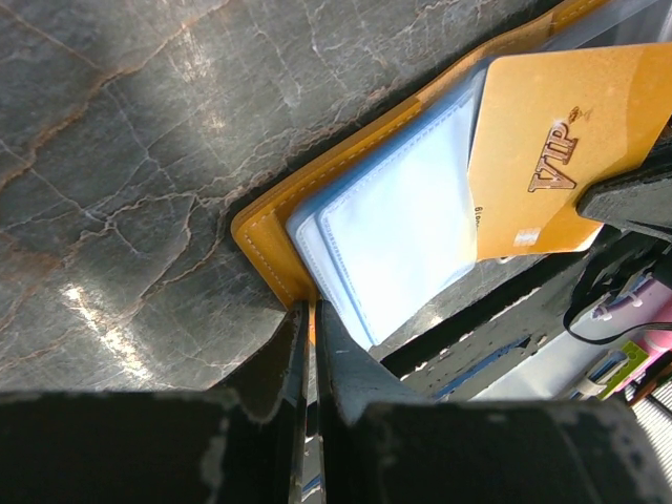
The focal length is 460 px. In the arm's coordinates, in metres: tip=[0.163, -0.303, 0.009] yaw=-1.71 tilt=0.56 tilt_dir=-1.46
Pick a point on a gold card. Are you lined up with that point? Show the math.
Gold card: pixel (580, 104)
Where the gripper would land: (304, 301)
Error right in the picture ≈ 0.076 m
Error up in the picture ≈ 0.060 m
Picture right, in the arm's axes = (cos(yaw), sin(yaw)) = (cos(-1.71), sin(-1.71)) = (-0.139, -0.990)
Picture up, in the arm's axes = (-sin(yaw), cos(yaw)) = (0.990, -0.139)
Move = error right × picture right + error up × picture up = 0.076 × (-0.139, -0.990) + 0.060 × (0.990, -0.139) = (0.049, -0.084) m
New position = tip + move = (0.163, -0.303) + (0.049, -0.084) = (0.212, -0.387) m
Length of the move = √(0.049² + (-0.084)²) = 0.097 m
Lined up (within 0.02 m)? 0.097 ≥ 0.02, so no
